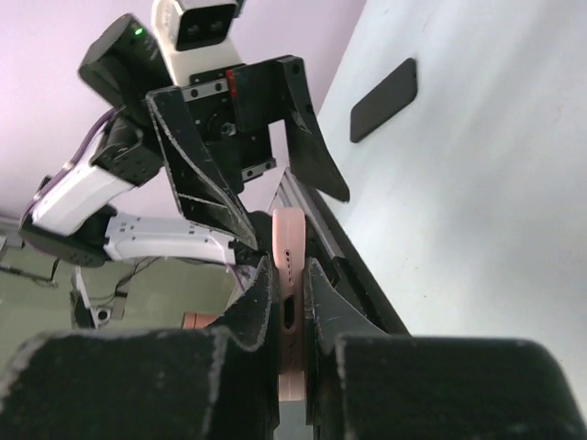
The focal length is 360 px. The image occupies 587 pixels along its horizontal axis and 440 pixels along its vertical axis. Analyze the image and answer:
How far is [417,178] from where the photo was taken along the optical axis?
1.433 feet

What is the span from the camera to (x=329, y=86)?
0.785 metres

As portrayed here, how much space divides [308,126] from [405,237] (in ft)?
0.693

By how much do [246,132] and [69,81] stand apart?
1.895 ft

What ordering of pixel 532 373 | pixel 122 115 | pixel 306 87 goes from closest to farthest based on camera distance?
pixel 532 373 < pixel 306 87 < pixel 122 115

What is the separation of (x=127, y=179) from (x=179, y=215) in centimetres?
48.0

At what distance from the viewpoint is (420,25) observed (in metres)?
0.505

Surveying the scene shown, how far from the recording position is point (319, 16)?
2.332ft

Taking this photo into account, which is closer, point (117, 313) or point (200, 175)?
point (200, 175)

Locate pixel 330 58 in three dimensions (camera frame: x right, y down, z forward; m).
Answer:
(0.070, -0.346, 0.752)

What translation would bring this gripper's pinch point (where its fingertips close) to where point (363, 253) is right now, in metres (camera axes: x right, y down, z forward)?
(0.095, 0.027, 0.359)

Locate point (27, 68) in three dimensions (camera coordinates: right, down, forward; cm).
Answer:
(-50.0, -28.5, 65.6)

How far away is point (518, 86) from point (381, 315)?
0.952 feet

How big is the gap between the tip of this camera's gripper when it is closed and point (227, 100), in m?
0.187

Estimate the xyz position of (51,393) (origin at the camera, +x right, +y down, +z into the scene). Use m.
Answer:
(-0.021, 0.015, 0.031)

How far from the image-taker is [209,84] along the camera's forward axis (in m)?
0.271

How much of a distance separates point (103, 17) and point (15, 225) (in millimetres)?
506

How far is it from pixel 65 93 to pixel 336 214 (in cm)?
57.5

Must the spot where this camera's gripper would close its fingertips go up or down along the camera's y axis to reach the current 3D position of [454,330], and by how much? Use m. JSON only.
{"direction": "down", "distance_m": 0.086}

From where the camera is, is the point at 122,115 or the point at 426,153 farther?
the point at 426,153

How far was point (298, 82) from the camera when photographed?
29.2cm

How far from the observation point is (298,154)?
311 mm

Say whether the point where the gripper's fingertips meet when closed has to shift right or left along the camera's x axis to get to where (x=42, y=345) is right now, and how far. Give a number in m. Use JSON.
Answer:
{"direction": "left", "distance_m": 0.023}

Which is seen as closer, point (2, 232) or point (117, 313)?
point (2, 232)

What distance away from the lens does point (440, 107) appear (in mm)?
427

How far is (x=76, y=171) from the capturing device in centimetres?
41.4

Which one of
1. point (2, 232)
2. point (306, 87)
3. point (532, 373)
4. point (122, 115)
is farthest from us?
point (2, 232)
